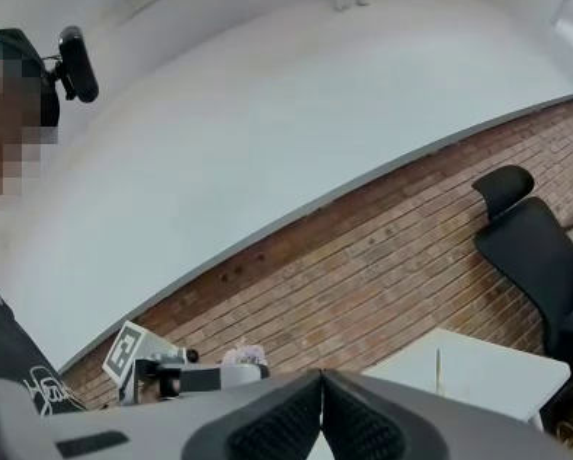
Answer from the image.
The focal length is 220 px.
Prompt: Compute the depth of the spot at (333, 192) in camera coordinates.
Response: Along the camera's viewing axis, the spot at (333, 192) is 87.6 cm out.

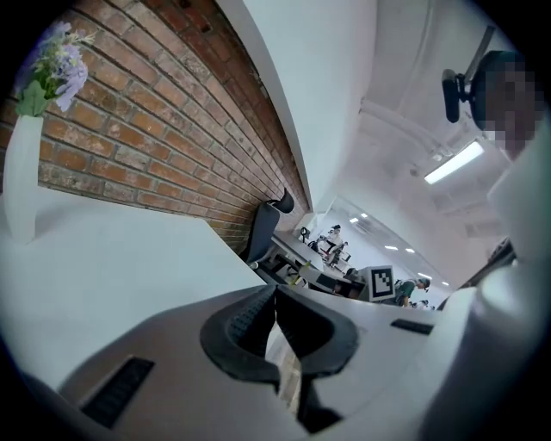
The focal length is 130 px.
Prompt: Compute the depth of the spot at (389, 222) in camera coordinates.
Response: Along the camera's viewing axis, the spot at (389, 222) is 242.3 cm out.

